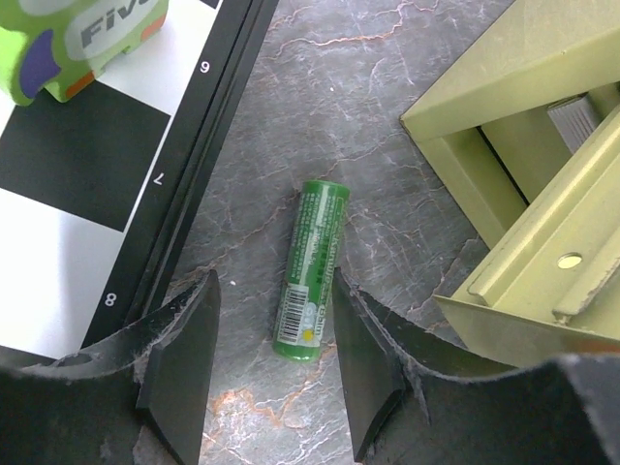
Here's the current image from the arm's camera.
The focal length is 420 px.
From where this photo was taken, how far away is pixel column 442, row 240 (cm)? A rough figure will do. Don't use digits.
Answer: twenty-one centimetres
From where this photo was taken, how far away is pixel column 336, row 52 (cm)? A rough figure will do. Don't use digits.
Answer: eighteen centimetres
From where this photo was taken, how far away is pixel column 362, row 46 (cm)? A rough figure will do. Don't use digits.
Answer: nineteen centimetres
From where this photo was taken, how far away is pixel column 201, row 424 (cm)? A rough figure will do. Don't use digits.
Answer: eleven centimetres
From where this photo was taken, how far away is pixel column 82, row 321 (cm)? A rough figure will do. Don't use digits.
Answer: ten centimetres
